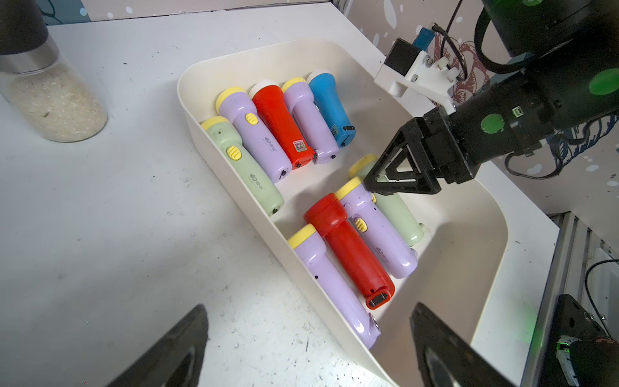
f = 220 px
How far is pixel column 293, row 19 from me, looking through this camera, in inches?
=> 18.7
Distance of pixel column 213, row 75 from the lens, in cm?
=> 24.9
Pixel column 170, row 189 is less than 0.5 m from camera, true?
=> Yes
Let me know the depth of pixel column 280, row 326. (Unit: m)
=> 0.218
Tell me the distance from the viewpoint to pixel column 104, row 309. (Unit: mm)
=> 185
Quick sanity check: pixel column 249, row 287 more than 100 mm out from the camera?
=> Yes
